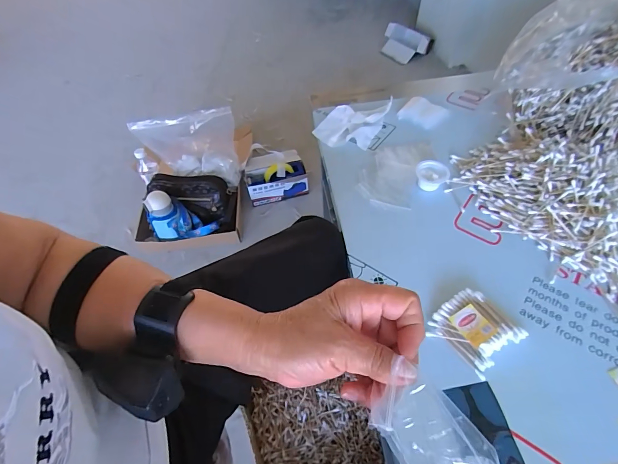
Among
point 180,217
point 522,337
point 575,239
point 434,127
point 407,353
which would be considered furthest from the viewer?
point 180,217

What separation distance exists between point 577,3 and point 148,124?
96.9cm

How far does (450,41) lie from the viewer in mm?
1643

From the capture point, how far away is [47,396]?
0.531ft

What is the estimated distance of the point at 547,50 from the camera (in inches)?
22.03

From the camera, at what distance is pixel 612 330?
405 mm

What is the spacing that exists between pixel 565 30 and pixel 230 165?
862 mm

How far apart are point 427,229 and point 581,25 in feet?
1.326

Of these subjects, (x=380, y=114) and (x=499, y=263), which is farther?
(x=380, y=114)

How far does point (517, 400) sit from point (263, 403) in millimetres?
521

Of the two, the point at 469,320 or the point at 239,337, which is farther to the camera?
the point at 469,320

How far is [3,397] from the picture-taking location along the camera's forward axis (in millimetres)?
143

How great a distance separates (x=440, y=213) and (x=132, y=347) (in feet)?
1.524

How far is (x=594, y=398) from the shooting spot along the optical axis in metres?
0.365

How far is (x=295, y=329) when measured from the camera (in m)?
0.217

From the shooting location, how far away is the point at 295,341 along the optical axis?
8.34 inches

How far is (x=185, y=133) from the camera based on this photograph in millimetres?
1004

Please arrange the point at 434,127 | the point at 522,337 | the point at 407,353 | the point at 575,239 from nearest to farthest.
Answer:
the point at 407,353
the point at 522,337
the point at 575,239
the point at 434,127

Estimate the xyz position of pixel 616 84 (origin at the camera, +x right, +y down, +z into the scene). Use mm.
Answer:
(466, -223, 495)

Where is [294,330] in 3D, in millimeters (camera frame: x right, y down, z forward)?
(-9, 66, 217)

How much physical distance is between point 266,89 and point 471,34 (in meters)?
1.096

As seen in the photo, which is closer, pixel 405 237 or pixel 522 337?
pixel 522 337

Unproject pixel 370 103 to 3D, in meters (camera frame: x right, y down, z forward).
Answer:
(0.136, -0.283, 0.718)
